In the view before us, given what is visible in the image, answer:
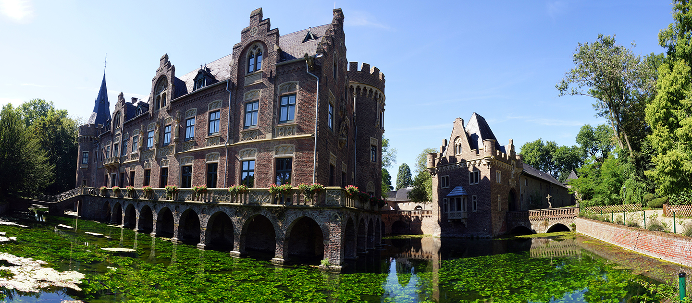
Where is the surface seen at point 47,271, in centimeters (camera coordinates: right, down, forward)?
(-947, 381, 1112)

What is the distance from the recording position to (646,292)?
1049 cm

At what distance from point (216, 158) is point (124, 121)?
18.8 meters

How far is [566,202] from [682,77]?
1916 inches

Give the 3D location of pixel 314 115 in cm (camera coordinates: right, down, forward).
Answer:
(-176, -204, 1959)

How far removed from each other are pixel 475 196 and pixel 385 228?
37.0ft

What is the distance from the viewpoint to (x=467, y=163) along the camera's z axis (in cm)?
3809

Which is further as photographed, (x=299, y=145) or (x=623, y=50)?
(x=623, y=50)

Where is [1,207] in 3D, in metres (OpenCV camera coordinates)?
(-29.00, 4.74, 29.55)

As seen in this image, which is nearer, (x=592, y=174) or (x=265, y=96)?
(x=265, y=96)

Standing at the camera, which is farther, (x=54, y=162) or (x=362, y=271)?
(x=54, y=162)

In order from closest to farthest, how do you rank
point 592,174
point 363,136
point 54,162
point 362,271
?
point 362,271
point 363,136
point 592,174
point 54,162

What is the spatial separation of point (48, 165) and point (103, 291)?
143 ft

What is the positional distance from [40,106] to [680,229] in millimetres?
82451

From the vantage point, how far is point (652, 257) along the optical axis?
1616cm

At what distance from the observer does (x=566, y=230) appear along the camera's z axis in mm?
35812

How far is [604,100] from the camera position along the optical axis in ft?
109

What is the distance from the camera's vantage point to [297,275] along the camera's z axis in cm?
1461

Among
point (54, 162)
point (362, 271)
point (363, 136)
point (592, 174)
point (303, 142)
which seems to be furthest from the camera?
point (54, 162)

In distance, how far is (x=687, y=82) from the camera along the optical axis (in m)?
20.0

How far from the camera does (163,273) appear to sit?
1293 cm

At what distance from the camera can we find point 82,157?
149 ft

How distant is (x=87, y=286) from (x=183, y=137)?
56.4 feet
